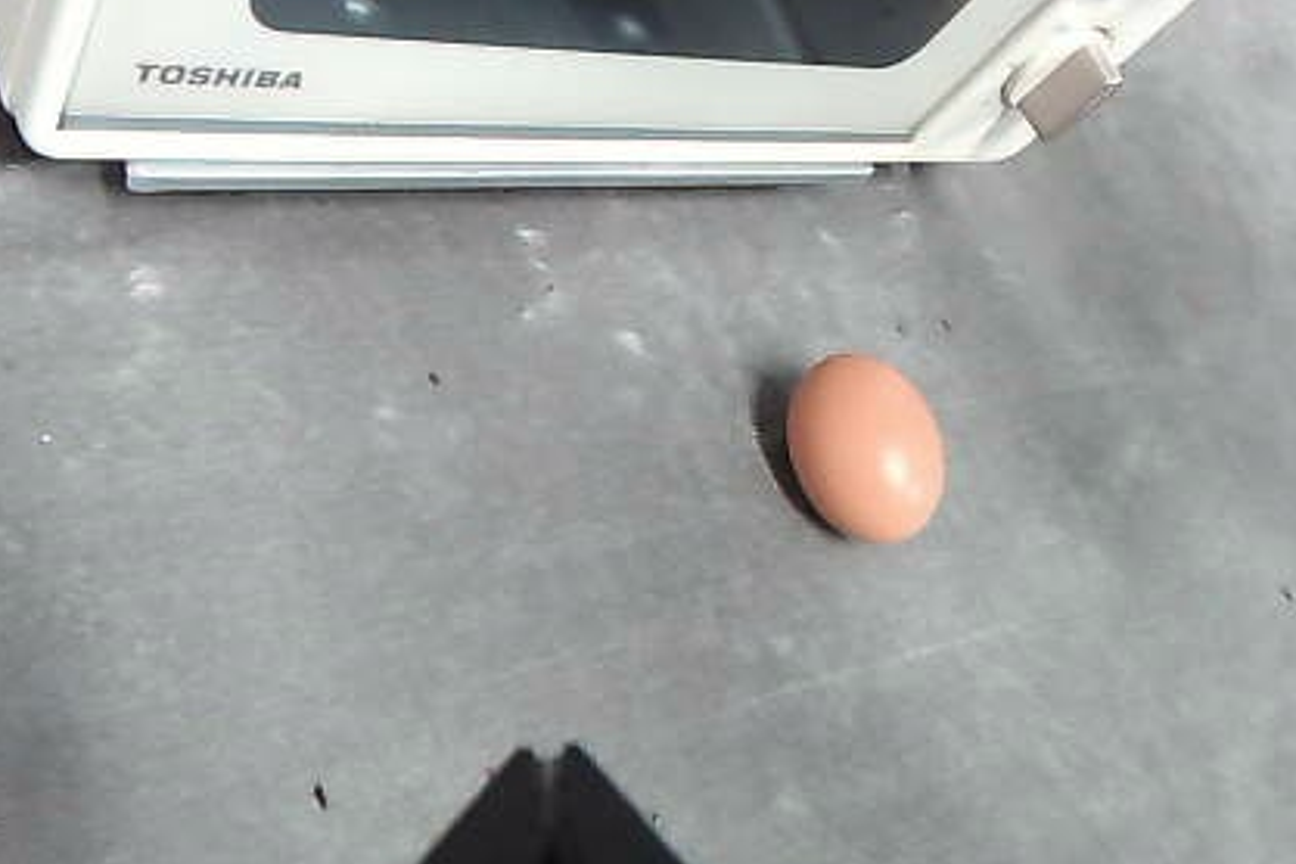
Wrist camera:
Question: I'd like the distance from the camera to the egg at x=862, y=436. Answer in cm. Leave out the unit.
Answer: 41.9

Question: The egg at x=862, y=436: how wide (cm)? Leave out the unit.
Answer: 4.8

